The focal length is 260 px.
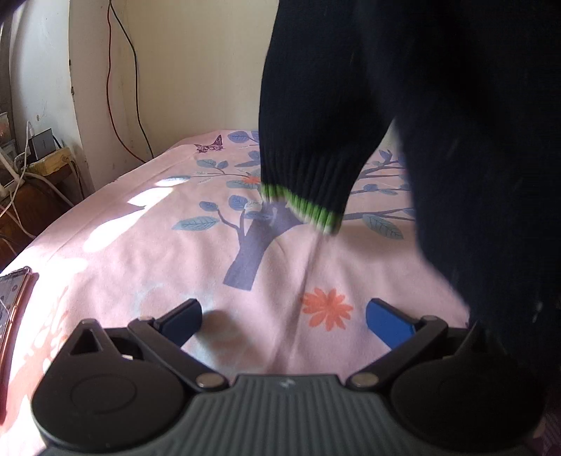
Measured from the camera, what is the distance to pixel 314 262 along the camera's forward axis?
0.19 metres

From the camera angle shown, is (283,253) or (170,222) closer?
(283,253)

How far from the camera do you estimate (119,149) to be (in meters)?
0.49

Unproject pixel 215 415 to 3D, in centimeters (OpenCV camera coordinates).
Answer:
(-1.6, 3.8, 4.6)

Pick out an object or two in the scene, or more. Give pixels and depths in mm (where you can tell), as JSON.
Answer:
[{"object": "dark navy knit sweater", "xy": [456, 123]}, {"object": "pink sheet", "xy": [147, 260], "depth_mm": 192}, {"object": "phone", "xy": [11, 298]}, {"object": "charger", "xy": [42, 147]}, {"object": "green-striped cuff", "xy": [302, 205]}]

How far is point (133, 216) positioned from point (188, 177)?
0.11 meters

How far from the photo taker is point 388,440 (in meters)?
0.04

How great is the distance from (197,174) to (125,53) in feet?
1.32

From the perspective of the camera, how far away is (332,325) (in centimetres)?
14.4

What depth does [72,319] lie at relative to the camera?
0.437ft

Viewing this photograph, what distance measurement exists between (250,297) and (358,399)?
0.12 meters

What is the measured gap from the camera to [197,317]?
5.19 inches

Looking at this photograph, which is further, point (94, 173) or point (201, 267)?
point (94, 173)

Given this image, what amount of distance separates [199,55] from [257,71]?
125mm

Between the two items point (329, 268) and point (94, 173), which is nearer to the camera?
point (329, 268)

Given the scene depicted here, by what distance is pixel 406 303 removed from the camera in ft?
0.51

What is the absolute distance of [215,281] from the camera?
0.569 feet

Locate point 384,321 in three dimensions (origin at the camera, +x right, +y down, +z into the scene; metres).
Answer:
(0.048, 0.041, 0.120)
